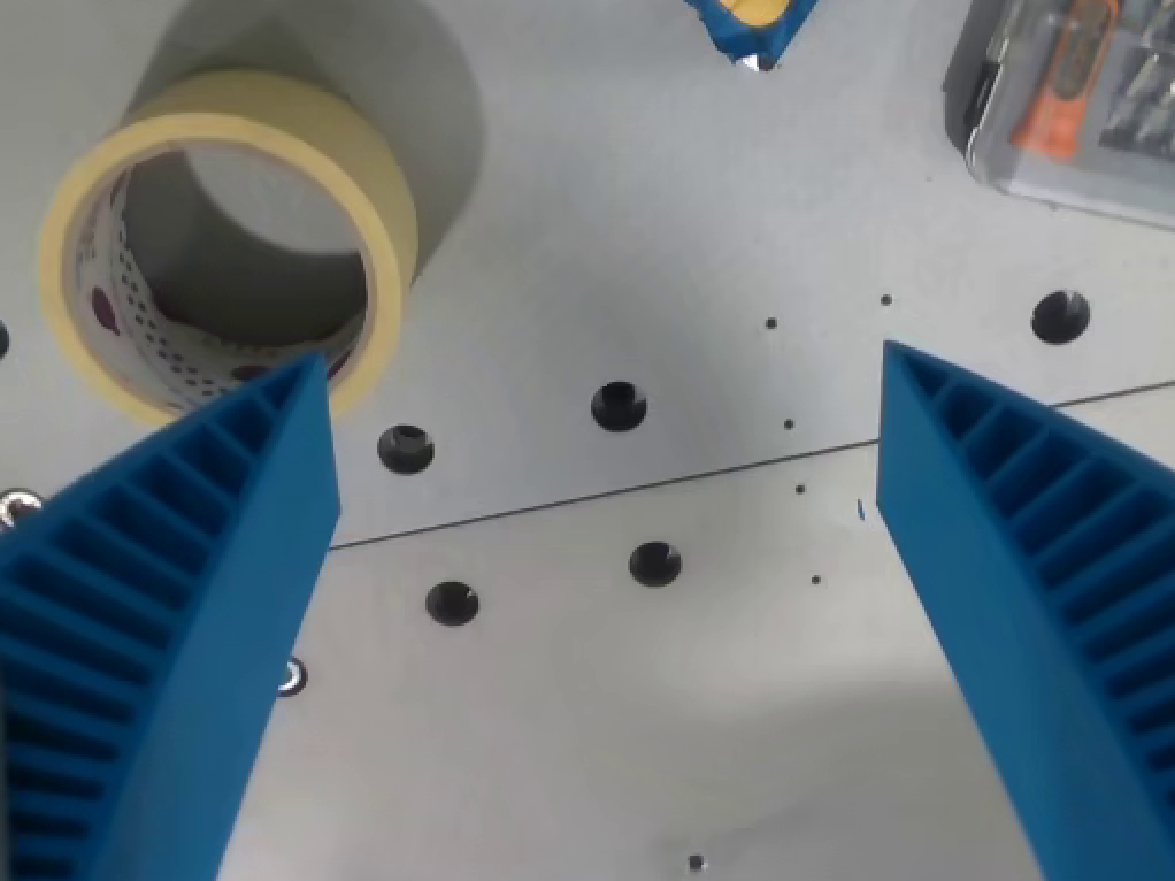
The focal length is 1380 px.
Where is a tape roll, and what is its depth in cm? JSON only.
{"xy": [159, 366], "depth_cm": 40.0}
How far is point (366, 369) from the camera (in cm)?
37.9
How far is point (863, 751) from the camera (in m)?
0.501
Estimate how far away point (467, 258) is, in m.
0.423
